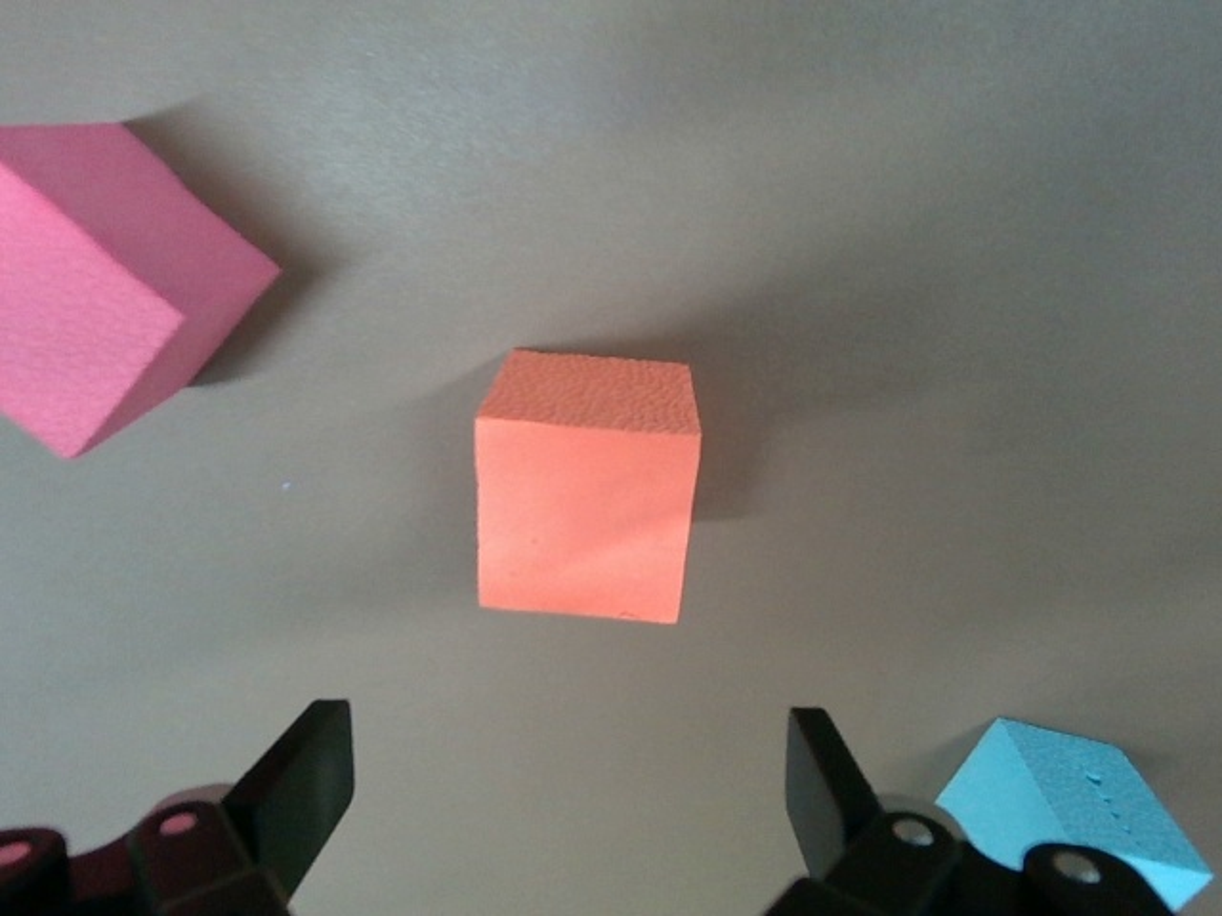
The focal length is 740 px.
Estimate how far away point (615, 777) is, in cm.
33.3
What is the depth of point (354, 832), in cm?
35.5
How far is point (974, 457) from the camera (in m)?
0.259
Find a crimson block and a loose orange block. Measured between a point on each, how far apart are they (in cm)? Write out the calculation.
Crimson block: at (96, 287), depth ~ 18.3 cm
Loose orange block: at (585, 493), depth ~ 20.3 cm
Gap across the image ~ 13.2 cm
Depth gap = 20.3 - 18.3 = 2.0 cm
Total distance = sqrt(gap across the image**2 + depth gap**2) = sqrt(13.2**2 + 2.0**2) = 13.4 cm
